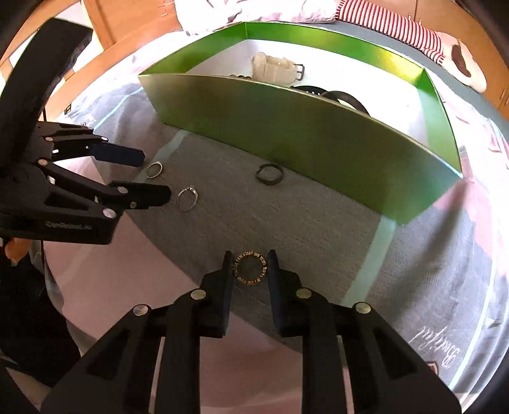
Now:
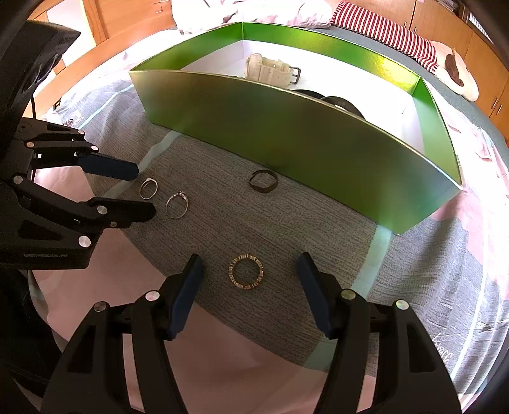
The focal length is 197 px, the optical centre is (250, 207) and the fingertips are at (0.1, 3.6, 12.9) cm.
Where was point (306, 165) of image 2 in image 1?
[309, 159]
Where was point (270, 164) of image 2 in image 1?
[276, 158]
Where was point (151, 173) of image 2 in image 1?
[163, 170]
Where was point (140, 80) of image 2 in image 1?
[149, 84]
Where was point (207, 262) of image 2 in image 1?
[218, 253]
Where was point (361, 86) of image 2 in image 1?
[366, 80]
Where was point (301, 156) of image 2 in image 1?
[303, 150]
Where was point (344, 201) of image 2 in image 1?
[348, 193]
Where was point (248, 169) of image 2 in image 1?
[255, 163]
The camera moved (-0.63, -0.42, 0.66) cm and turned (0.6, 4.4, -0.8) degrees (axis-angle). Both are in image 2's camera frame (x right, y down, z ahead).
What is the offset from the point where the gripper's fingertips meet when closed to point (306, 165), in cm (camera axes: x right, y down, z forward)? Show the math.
Match in image 1: (309, 159)
Lens distortion: small
Without the rotation = (309, 159) rotated by (-0.6, -4.4, 0.8) degrees = (293, 163)
Disparity in x = 293 - 306 = -13 px
Pixels from centre = 293 - 250 = 43 px
Depth = (focal length × move right - pixels from centre × move ahead) / disparity = (197 × (-0.63) - 43 × 0.66) / (-13) = (-124.11 - 28.38) / (-13) = -152.49 / (-13) = 11.7 cm
Right of the camera ≈ 3.5 cm
Down from the camera ≈ -2.6 cm
From the fingertips = (right, down, depth) - fingertips = (3.5, -2.6, 11.7) - (0.1, 3.6, 12.9) = (3.4, -6.2, -1.2) cm
Between the fingers? no
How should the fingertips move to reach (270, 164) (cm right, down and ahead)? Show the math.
Match in image 1: (276, 158)
Lens distortion: small
Without the rotation = (276, 158) rotated by (-0.6, -4.4, 0.8) degrees = (261, 161)
Disparity in x = 261 - 270 = -9 px, too small to triangulate
Estimated depth ≈ 14.6 cm
Right of the camera = (x - centre x) × depth / focal length = (270 - 250) × 14.6 / 197 = 1.5 cm
Down from the camera = (y - centre y) × depth / focal length = (164 - 207) × 14.6 / 197 = -3.2 cm
From the fingertips = (right, down, depth) - fingertips = (1.5, -3.2, 14.6) - (0.1, 3.6, 12.9) = (1.4, -6.8, 1.7) cm
Between the fingers? no
